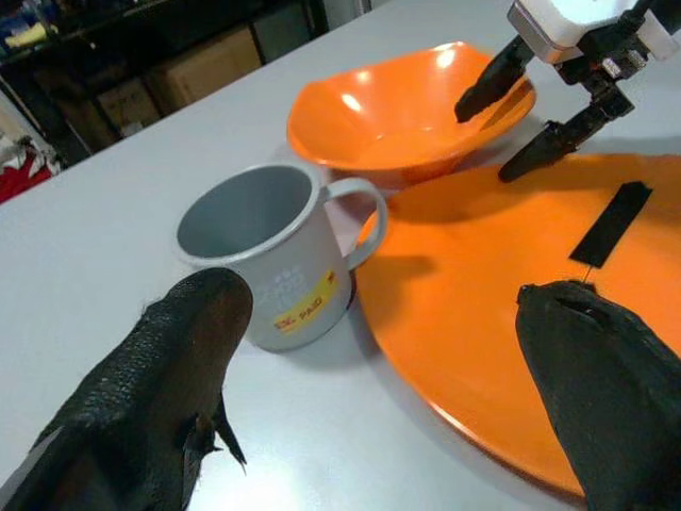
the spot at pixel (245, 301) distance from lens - 10 centimetres
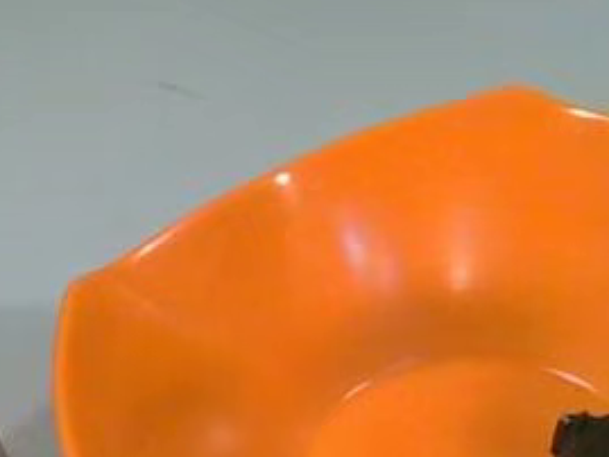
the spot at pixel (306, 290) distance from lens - 28 centimetres
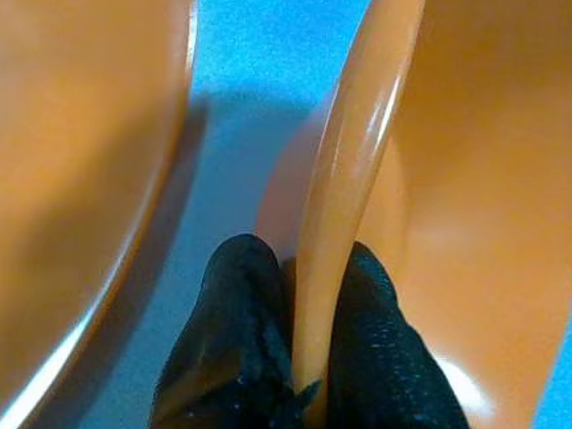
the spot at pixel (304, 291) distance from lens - 7 centimetres
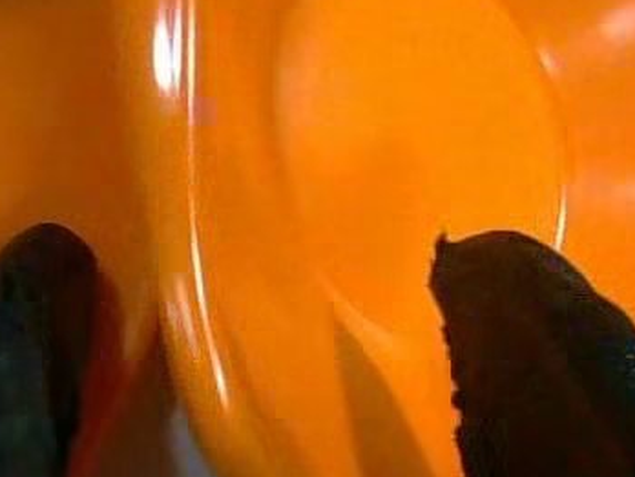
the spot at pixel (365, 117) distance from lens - 14 centimetres
